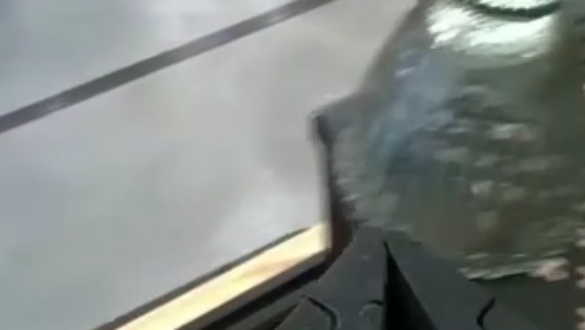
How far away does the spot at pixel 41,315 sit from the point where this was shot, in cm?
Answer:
128.2 cm
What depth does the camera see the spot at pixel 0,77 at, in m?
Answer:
1.801 m
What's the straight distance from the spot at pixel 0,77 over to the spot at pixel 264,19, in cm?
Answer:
86.4 cm
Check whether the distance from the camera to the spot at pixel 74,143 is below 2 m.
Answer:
yes
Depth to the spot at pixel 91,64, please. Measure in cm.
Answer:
180.1 cm
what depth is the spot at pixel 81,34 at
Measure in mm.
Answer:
1900 mm
